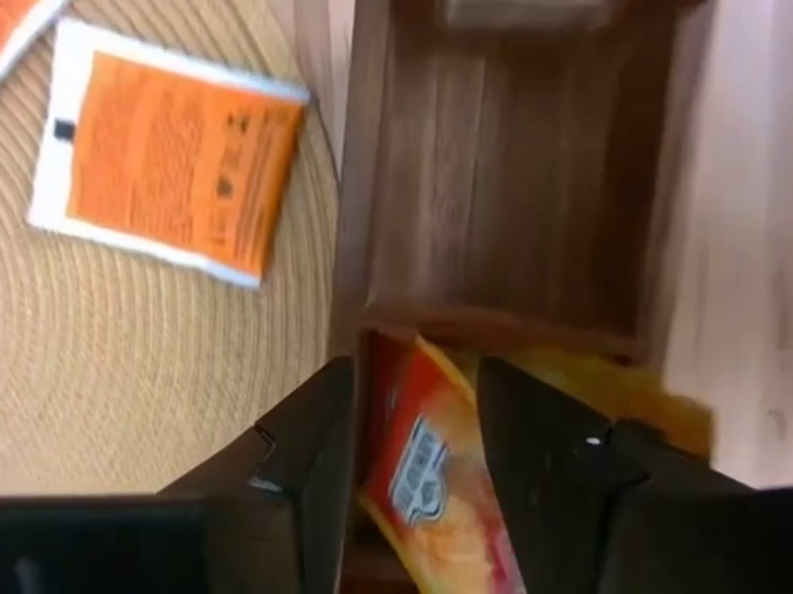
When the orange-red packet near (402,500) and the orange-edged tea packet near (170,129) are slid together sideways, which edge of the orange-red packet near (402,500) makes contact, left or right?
left
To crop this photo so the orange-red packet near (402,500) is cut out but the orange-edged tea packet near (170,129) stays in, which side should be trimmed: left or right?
right
